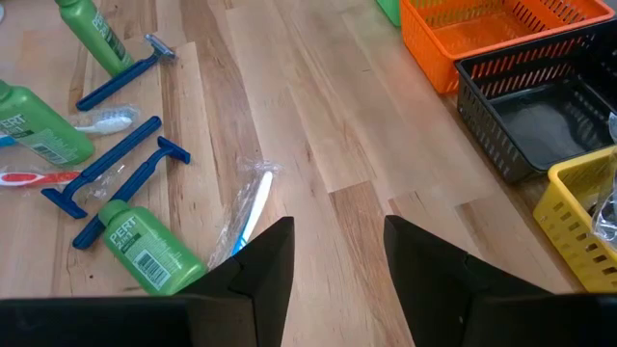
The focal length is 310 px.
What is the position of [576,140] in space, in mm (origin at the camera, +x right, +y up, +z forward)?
(225, 28, 266)

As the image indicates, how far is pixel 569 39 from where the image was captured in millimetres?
262

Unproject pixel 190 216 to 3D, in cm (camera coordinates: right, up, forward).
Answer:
(-10.4, -3.6, 26.0)

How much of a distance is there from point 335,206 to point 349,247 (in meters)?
0.04

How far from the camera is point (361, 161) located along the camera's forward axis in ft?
0.90

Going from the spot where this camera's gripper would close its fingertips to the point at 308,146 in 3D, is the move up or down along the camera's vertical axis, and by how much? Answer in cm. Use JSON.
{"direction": "up", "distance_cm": 4.2}

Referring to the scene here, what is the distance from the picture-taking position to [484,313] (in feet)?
0.18

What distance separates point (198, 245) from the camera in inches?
9.72

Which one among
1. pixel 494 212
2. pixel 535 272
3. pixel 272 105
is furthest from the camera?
pixel 272 105

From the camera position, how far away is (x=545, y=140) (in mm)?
269

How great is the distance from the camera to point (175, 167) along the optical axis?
0.942ft

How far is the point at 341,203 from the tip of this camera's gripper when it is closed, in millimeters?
147

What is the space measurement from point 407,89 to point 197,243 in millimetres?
243

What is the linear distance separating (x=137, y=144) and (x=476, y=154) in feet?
1.02

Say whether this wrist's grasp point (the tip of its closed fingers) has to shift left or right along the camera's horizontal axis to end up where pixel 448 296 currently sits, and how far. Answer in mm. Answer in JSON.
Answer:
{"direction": "right", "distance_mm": 18}

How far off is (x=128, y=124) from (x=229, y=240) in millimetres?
172

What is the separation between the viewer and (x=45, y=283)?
240 mm

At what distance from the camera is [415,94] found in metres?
0.31

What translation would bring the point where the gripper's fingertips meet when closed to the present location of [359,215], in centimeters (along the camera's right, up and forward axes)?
(2.5, -1.5, 14.0)

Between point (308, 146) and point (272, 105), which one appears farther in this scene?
point (272, 105)

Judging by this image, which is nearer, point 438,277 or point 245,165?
point 438,277

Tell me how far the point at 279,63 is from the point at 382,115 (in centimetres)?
13.4

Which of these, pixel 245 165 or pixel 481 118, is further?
pixel 245 165

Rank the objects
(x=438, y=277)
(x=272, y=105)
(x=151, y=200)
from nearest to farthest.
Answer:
(x=438, y=277)
(x=151, y=200)
(x=272, y=105)

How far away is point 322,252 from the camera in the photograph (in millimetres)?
237

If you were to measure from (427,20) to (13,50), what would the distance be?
1.692 ft

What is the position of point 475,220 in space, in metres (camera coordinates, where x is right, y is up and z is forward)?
(0.125, -0.037, 0.240)
